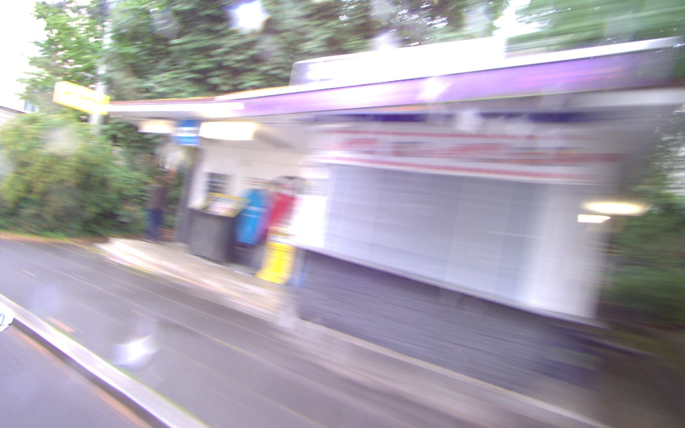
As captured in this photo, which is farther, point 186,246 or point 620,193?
point 186,246

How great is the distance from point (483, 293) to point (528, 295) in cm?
43

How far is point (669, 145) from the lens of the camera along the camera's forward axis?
3.36 m

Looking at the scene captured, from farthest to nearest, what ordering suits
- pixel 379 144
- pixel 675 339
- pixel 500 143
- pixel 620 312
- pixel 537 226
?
pixel 620 312 → pixel 675 339 → pixel 379 144 → pixel 500 143 → pixel 537 226

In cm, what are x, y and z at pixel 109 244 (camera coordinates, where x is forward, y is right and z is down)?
(847, -565, 48)

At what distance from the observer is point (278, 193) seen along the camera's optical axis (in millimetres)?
7778

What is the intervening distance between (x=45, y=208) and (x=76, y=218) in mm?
721

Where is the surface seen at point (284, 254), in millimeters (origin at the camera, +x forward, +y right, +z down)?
(7521, -1261, 629)

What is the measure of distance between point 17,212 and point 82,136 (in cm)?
253

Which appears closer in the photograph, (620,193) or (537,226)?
(537,226)

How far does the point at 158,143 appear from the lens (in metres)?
13.2

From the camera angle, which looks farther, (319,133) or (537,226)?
(319,133)

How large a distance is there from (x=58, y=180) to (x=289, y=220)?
5859 millimetres

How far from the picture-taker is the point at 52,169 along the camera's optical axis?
27.6 ft

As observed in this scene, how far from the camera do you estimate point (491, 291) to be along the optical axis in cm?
379

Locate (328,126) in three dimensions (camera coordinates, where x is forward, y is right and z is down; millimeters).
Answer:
(4330, -191, -1145)

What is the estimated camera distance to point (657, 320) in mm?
7116

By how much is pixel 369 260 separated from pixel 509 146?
2.09 m

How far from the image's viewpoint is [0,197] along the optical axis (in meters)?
9.35

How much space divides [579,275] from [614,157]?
158 cm

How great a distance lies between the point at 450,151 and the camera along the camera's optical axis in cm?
413

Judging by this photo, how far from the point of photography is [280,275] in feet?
24.4

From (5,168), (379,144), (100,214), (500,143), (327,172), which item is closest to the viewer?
(500,143)
